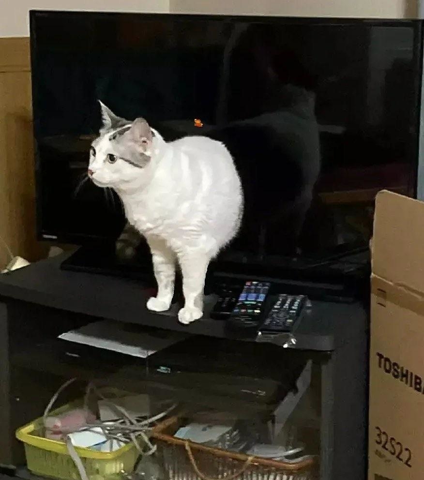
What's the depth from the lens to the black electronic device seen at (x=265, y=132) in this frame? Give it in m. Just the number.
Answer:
2.00
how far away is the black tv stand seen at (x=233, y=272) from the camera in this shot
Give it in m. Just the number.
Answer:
2.09
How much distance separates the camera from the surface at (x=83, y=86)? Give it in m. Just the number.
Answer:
2.10
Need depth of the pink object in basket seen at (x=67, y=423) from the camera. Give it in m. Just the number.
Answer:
2.16
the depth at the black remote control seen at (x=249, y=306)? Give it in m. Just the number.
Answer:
1.91
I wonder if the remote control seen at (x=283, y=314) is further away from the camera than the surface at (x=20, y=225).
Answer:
No.
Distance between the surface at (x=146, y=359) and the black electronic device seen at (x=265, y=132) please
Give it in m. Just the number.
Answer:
0.47
